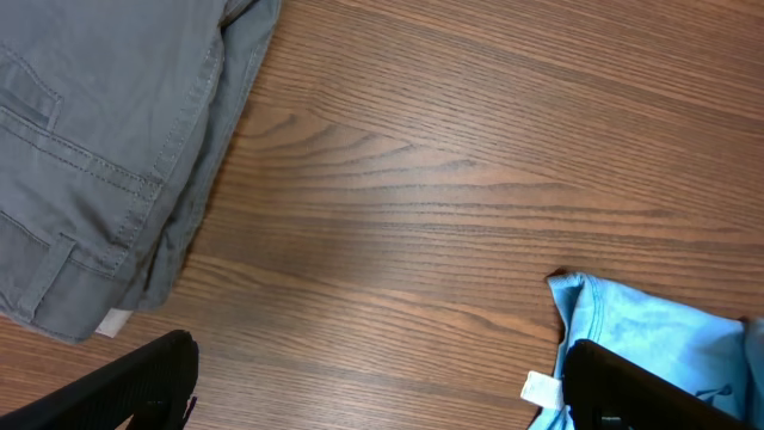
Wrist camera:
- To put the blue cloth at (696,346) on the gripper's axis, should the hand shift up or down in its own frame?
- Down
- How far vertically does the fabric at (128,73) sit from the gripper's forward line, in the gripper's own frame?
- Up 5.1 centimetres
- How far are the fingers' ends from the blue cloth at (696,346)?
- 39.5 centimetres
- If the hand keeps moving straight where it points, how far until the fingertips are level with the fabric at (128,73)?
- 13.8 centimetres
